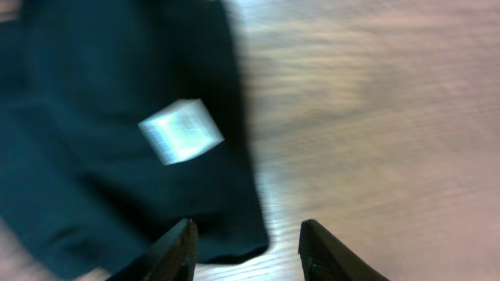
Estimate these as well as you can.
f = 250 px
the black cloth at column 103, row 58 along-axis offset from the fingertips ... 10.8 cm
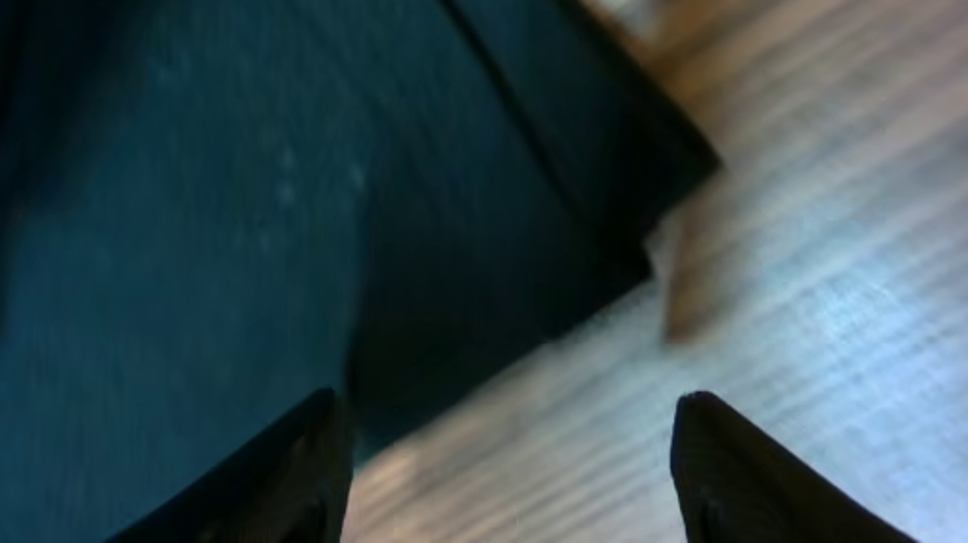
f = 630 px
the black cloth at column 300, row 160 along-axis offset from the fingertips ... 2.7 cm
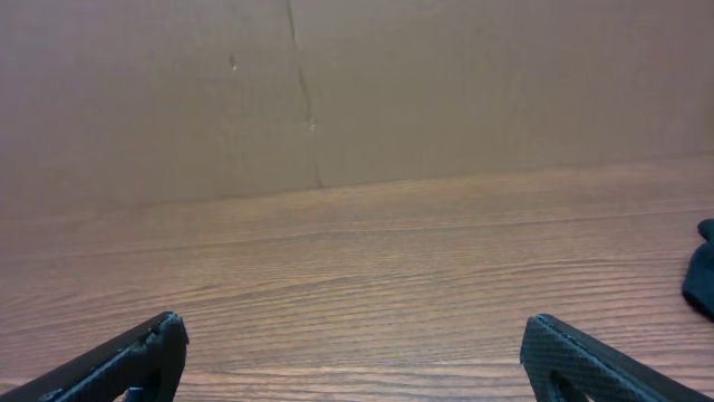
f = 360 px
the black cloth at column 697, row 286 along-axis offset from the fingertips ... 19.1 cm
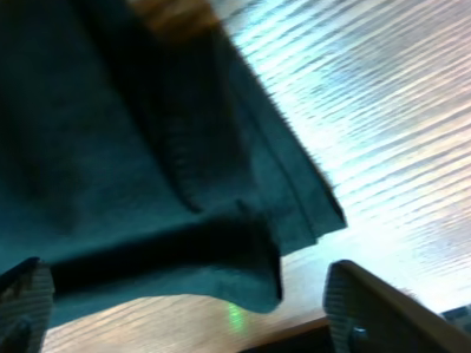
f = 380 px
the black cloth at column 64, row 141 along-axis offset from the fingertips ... 4.6 cm
